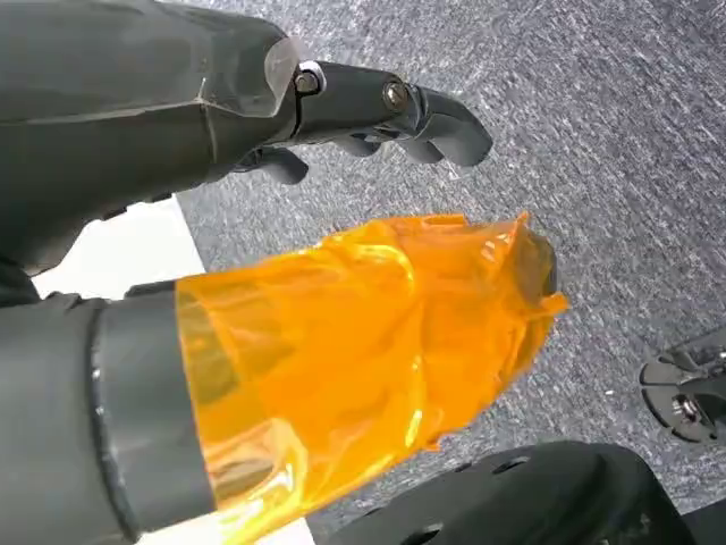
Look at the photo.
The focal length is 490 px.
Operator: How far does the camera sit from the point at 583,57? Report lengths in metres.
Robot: 0.55 metres or so.
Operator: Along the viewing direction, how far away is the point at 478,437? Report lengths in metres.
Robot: The camera is 0.69 metres from the point at 478,437.
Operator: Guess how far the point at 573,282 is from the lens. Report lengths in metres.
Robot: The depth is 0.58 metres.
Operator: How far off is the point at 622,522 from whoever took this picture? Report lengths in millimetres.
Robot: About 77 millimetres.
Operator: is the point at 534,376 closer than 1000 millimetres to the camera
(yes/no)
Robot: yes
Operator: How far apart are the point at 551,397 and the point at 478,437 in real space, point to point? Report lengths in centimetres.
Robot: That's roughly 14 centimetres.
